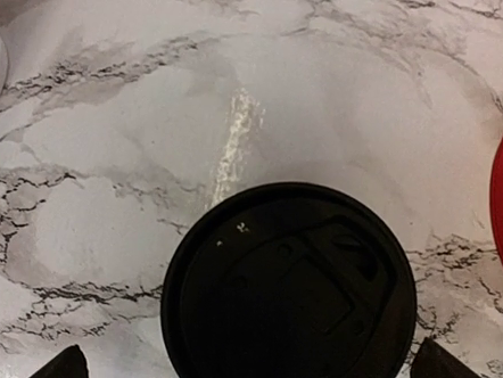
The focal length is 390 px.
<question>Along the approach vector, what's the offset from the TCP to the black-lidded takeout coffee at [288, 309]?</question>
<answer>It's 2.5 centimetres.</answer>
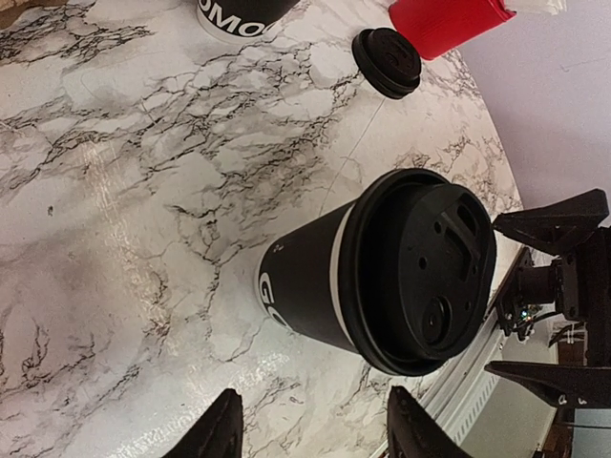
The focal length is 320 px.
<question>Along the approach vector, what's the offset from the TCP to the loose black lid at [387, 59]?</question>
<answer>It's 28.0 centimetres.</answer>
